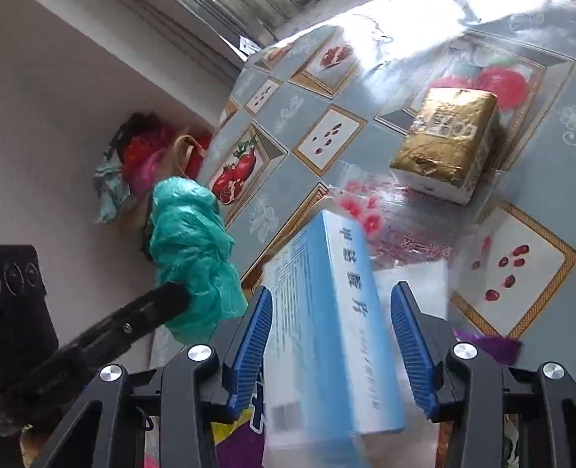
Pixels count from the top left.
Next, the distance between the spot at pixel [236, 78] and the spot at pixel [456, 178]. Answer in metres.
=> 1.358 metres.
Tell me the distance between the camera and the spot at pixel [111, 71]. Answer in metres.
=> 0.971 metres.
Judging by depth only, is the spot at pixel [236, 78] nearer to the viewer than the spot at pixel [448, 289]?
=> No.
Give the depth of the spot at pixel [66, 243] relative to the camera. Answer in metres.
=> 1.236 metres.
Pick the farther one: the spot at pixel [456, 178] or the spot at pixel [227, 1].
=> The spot at pixel [227, 1].
